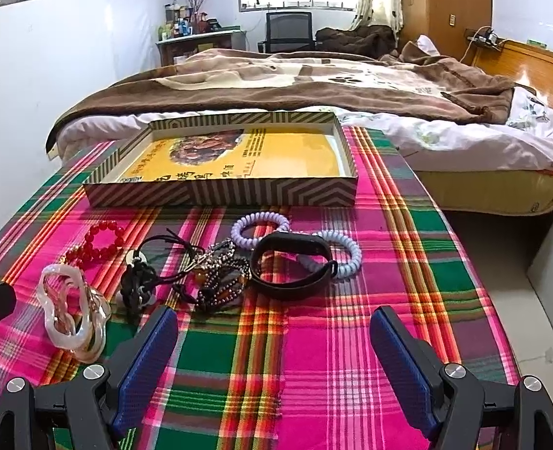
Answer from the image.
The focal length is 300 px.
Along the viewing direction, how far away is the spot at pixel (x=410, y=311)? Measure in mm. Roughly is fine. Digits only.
201

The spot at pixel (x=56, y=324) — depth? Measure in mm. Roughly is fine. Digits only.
163

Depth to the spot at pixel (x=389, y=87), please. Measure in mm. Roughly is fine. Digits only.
1067

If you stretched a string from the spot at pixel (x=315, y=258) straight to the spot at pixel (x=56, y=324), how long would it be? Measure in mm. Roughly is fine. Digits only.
214

